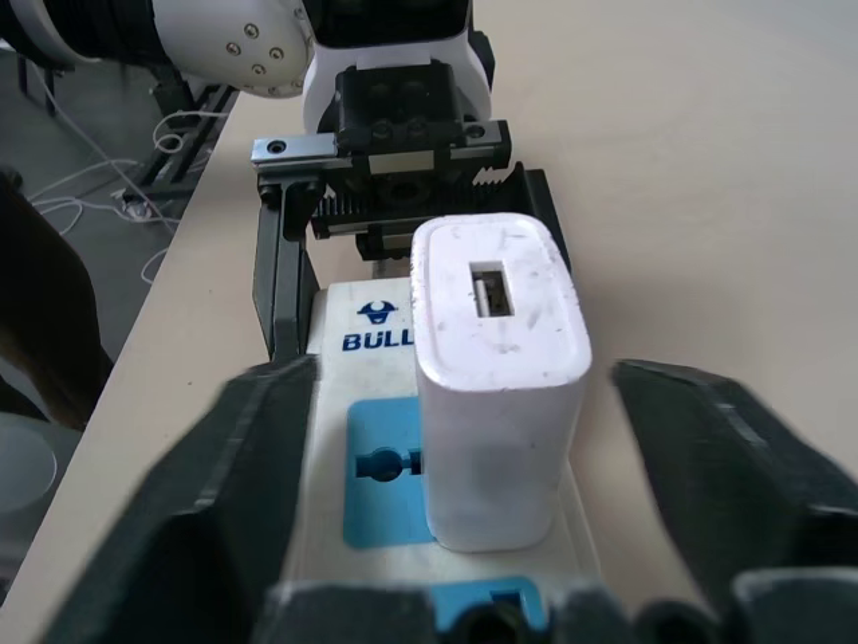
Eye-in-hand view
Report the longest visible dimension of the white charger. Say it as you would aloud.
Six centimetres.
Before I do anything, I need to know how wide the white charger is. Say it as you would aloud.
Two centimetres.
